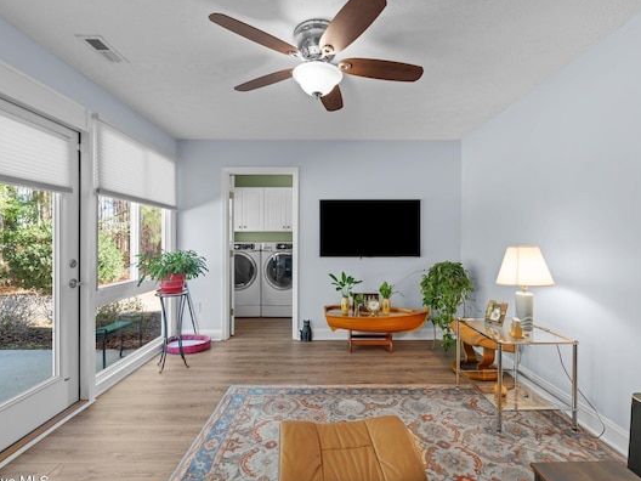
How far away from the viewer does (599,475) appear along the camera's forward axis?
1.24 m

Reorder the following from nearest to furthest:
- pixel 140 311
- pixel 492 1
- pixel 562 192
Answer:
pixel 492 1
pixel 562 192
pixel 140 311

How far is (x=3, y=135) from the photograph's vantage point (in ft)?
6.51

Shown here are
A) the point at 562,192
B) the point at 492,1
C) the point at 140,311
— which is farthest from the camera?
the point at 140,311

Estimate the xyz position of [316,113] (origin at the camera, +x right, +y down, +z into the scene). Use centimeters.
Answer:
(-4, -126, 334)

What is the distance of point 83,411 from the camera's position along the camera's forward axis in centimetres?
247

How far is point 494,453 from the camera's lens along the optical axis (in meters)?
1.92

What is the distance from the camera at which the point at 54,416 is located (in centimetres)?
235

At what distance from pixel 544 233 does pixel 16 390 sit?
12.7 feet

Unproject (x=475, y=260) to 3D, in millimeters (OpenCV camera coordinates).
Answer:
(1805, 234, 3842)

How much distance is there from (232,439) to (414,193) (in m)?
3.33

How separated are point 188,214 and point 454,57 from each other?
11.0 feet

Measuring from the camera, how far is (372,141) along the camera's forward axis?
13.8 ft

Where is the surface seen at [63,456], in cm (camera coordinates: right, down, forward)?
(-151, 127, 196)

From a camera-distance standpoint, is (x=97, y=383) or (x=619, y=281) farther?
(x=97, y=383)

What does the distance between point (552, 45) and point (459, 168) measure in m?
2.12

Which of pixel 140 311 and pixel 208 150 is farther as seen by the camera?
pixel 208 150

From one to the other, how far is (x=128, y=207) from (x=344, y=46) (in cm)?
270

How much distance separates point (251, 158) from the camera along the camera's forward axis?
4.22 m

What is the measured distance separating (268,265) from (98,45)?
357 centimetres

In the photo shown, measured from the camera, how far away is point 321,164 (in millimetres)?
4228

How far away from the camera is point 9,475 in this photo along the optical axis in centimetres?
181

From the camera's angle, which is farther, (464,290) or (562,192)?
(464,290)
